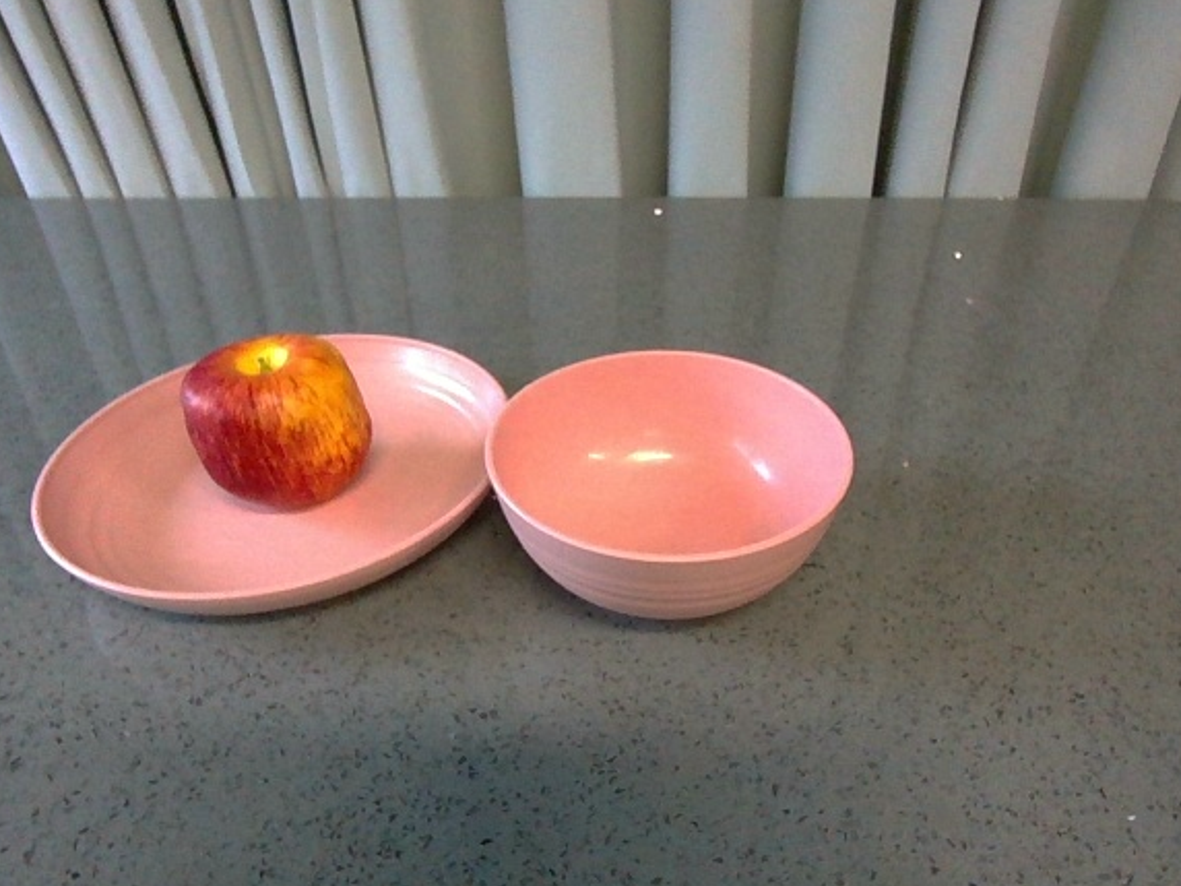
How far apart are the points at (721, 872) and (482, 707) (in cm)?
9.2
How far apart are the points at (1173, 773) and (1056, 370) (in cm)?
26.1
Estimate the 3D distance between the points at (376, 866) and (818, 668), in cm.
15.5
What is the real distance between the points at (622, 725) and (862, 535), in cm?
13.6
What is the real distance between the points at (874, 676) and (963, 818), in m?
0.054
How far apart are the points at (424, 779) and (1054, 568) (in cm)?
25.2
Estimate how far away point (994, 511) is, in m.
0.352
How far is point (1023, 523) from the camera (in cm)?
34.6
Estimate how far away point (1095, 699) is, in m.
0.272
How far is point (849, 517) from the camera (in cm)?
34.9
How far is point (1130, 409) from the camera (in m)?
0.422
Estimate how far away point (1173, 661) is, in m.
0.286
